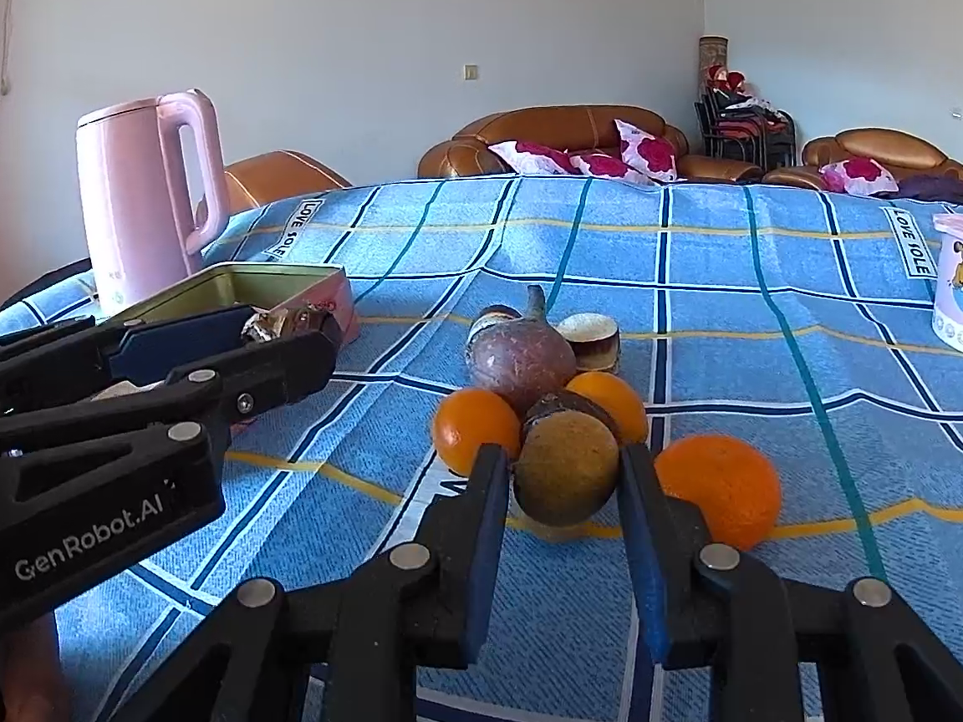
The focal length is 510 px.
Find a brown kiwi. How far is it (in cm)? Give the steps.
Position in the image: (567, 477)
Edge pixels: (548, 526), (585, 414)
Span in the image = sqrt((585 - 548)**2 + (526 - 414)**2) = 118 px
True span ~ 2.7 cm
Depth = focal length * true span / span in the image = 510 * 2.7 / 118 = 11.7 cm
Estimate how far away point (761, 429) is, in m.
0.214
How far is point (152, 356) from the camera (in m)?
0.124
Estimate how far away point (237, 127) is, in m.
1.883
